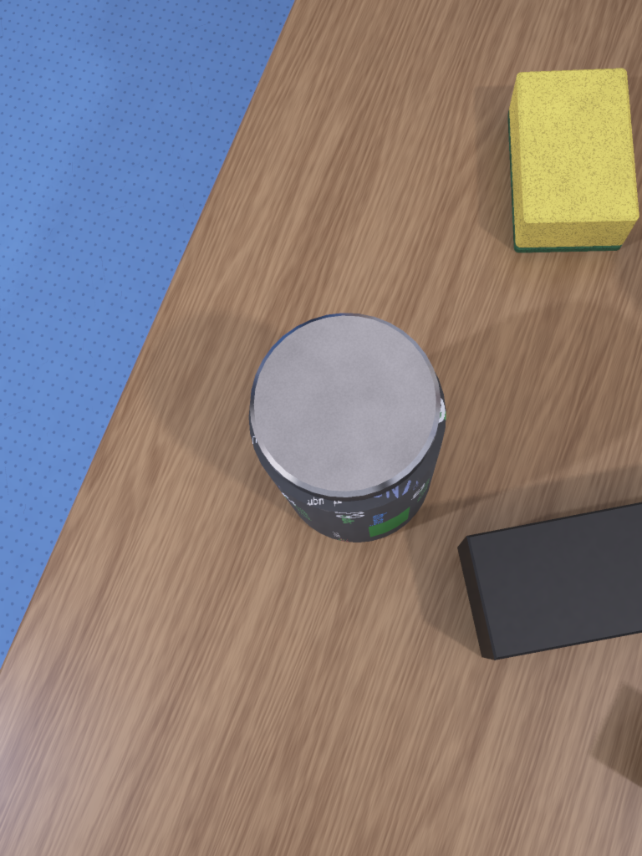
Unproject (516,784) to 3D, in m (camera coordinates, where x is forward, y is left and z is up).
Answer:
(0.426, -0.099, -0.180)

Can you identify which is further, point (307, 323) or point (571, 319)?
point (571, 319)

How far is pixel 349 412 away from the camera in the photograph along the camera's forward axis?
332 mm

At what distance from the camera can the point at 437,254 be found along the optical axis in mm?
498

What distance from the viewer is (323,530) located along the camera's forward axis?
429 mm

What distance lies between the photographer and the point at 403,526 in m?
0.455

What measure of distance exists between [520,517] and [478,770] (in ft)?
0.433

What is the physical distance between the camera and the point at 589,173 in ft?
1.507

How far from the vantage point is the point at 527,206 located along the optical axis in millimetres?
458

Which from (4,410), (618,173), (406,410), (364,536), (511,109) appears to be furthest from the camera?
(4,410)

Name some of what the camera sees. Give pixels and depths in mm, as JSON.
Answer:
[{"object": "jar", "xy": [349, 424], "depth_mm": 331}]

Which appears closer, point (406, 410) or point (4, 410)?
point (406, 410)

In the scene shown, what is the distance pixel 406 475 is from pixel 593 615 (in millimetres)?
129

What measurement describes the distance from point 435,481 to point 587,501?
3.24 inches

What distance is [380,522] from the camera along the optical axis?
389 mm

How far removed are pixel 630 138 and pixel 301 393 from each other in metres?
0.263

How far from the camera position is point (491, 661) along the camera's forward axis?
1.447 ft

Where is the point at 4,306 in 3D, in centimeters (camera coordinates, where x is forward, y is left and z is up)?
(146.4, 54.9, 21.1)
